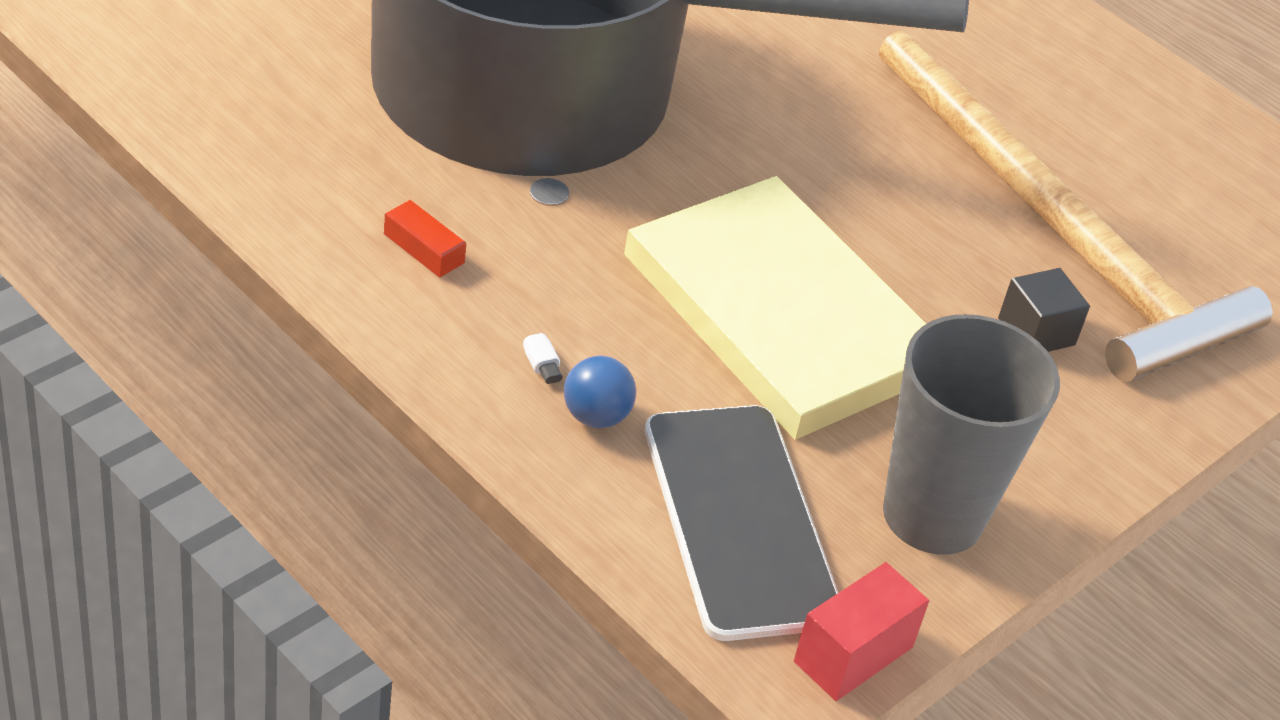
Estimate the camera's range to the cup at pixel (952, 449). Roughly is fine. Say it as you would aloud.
one hundred eight centimetres
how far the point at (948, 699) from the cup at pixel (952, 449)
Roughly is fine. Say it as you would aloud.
one hundred fourteen centimetres
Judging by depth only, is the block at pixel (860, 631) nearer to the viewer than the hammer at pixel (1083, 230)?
yes
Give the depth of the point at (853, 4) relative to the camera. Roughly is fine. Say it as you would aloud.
one hundred twenty-eight centimetres
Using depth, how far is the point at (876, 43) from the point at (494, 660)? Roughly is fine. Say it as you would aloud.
ninety centimetres
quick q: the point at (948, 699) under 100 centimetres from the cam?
no
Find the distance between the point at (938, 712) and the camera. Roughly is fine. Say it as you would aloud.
two hundred sixteen centimetres
